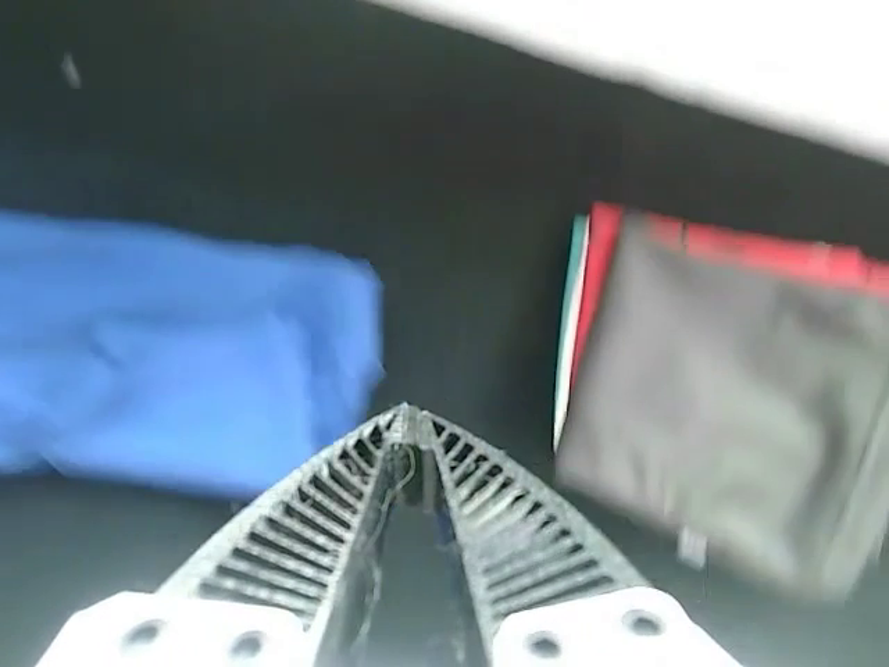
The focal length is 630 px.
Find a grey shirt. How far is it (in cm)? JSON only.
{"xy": [736, 375], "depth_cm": 34.2}
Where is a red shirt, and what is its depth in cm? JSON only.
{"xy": [750, 248], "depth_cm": 36.5}
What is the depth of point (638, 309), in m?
0.35
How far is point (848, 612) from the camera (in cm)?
35.5
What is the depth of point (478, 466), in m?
0.11
